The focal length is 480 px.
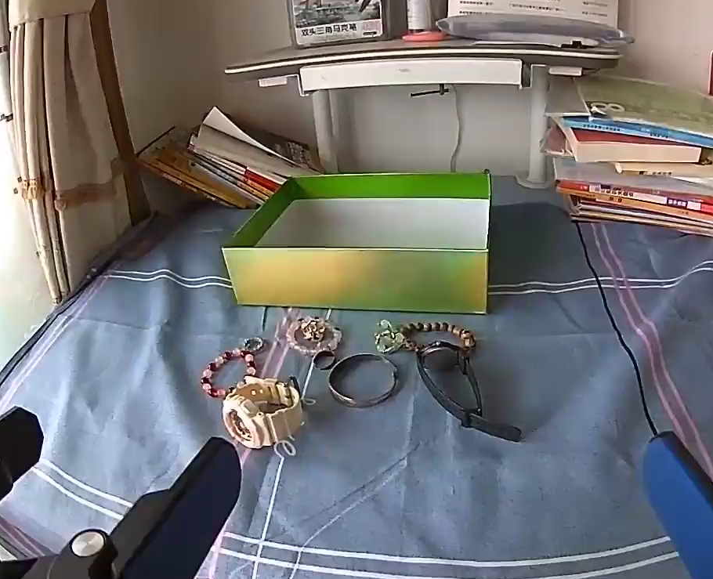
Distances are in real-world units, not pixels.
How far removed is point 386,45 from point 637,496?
0.523 m

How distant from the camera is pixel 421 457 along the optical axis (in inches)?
13.14

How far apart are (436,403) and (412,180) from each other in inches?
13.13

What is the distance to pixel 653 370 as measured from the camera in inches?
14.08

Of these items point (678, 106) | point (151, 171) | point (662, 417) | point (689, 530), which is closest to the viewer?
point (689, 530)

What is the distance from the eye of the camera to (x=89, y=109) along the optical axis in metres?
0.564

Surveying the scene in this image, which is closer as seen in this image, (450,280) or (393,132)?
(450,280)

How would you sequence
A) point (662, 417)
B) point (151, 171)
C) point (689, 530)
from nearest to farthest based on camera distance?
point (689, 530)
point (662, 417)
point (151, 171)

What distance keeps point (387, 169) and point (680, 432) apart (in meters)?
0.674

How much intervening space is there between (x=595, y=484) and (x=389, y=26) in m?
0.593

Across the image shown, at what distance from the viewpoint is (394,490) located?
1.031ft

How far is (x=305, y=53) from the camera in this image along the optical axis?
0.543m

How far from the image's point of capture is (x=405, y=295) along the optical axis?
1.549 ft

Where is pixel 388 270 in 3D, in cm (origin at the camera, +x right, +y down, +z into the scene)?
(3.0, -1.8, 46.1)

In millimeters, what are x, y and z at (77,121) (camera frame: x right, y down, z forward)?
(-394, -226, 557)

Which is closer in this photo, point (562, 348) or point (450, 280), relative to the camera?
point (562, 348)

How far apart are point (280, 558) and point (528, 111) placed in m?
0.738

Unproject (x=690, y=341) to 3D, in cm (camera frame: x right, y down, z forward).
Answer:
(31.4, 4.9, 37.6)

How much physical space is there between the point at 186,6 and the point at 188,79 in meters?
0.142

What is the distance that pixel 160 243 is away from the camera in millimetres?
710

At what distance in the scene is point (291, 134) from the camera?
0.843m

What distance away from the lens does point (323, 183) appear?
648 millimetres

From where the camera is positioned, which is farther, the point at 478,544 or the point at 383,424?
the point at 383,424
